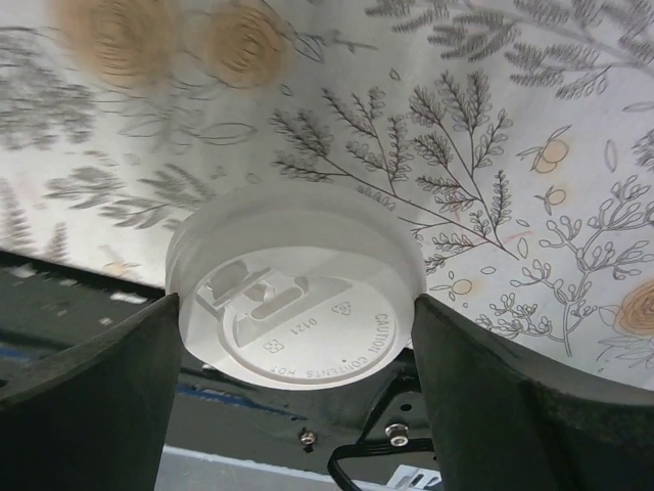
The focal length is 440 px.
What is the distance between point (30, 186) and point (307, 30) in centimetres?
12.7

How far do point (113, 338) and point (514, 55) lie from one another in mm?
150

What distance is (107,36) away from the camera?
0.468 feet

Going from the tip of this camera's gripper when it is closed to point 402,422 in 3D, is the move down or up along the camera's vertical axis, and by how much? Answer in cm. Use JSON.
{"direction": "down", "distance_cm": 8.1}

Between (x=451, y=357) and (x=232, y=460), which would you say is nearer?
(x=451, y=357)

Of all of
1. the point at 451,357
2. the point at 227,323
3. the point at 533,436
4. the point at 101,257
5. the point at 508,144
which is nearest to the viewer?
the point at 533,436

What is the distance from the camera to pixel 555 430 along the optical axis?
0.215 ft

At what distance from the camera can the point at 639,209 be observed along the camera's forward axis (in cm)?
18.7

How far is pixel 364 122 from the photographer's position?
162 mm

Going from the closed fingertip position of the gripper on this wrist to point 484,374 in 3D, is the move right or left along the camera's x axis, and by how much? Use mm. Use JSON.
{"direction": "right", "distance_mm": 41}

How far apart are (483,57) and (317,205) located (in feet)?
0.26

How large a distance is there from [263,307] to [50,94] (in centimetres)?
10.9

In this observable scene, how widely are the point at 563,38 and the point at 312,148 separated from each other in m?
0.09

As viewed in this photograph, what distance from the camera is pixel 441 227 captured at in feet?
0.62

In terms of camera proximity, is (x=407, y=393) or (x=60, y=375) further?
(x=407, y=393)

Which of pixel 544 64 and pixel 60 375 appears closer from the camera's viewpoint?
pixel 60 375

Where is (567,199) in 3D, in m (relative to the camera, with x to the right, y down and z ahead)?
(0.097, -0.018, 0.183)

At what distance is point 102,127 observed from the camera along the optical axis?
160 mm

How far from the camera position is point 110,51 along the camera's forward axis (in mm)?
145

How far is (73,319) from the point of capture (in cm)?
21.3

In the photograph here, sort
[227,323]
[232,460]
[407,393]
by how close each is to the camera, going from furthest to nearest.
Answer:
[232,460] > [407,393] > [227,323]

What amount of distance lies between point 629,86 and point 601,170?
3.1cm

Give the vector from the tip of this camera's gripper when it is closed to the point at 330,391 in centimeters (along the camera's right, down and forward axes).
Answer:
(1.2, 6.1, 9.7)

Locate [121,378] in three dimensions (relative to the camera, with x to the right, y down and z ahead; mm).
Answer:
(-44, 28, 91)

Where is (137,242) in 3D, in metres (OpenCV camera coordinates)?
(-0.084, -0.001, 0.189)

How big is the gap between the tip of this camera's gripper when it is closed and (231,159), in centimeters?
6.3

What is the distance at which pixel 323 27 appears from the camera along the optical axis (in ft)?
0.47
